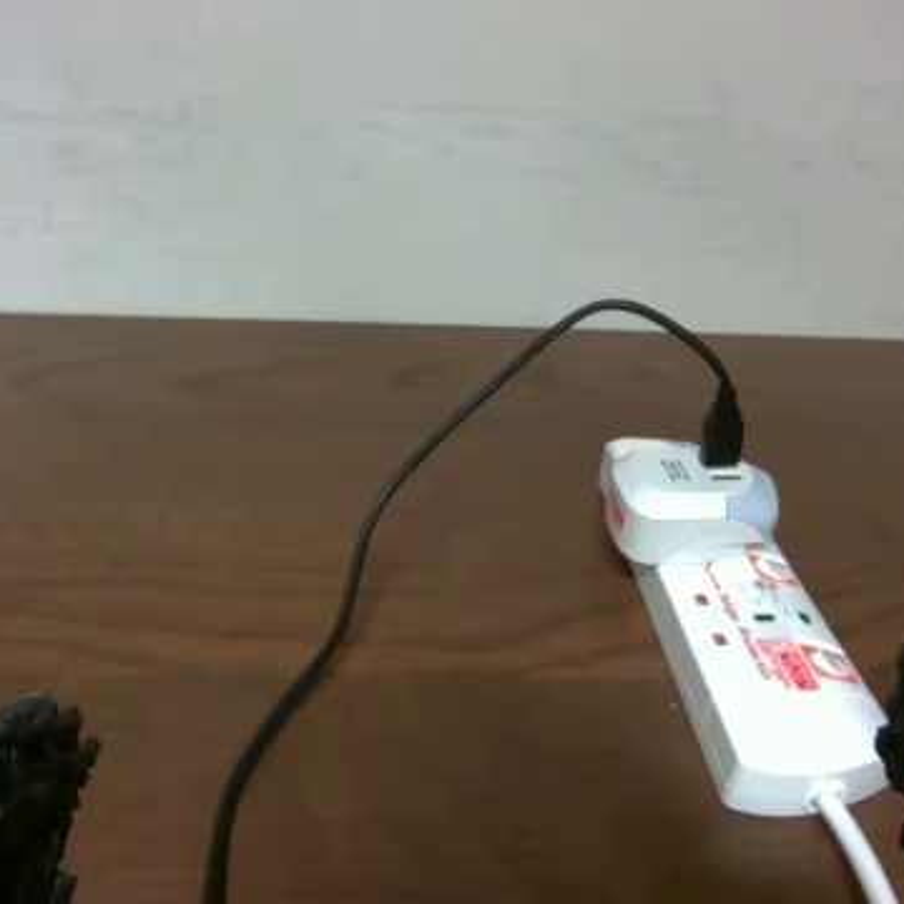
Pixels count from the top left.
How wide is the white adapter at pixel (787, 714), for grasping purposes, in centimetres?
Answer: 6.3
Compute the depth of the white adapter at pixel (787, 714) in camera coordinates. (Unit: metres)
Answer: 0.278
